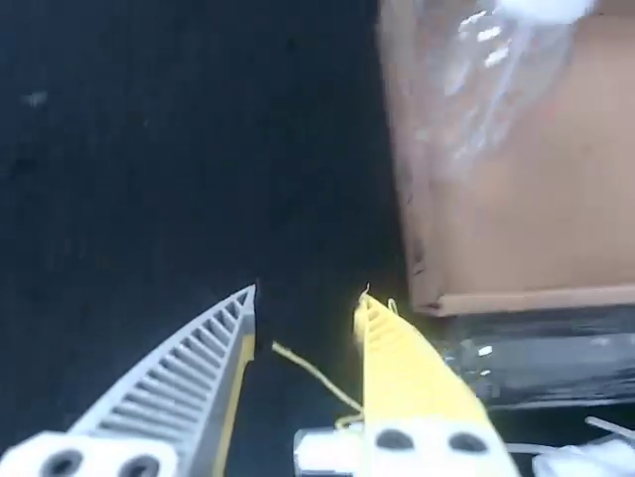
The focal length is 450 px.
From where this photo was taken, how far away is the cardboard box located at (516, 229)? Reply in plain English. It's about 221mm away.
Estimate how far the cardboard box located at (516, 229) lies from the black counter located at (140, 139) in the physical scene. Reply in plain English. About 194mm.
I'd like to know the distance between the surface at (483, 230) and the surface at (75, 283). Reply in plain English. About 202mm, straight-line.
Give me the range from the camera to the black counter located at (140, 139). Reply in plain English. Somewhere near 233mm.
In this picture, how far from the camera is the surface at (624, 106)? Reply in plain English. 228mm or so.
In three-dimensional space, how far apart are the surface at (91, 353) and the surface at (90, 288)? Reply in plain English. Somewhere around 31mm.
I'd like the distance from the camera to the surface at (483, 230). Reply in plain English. It's roughly 221mm from the lens.
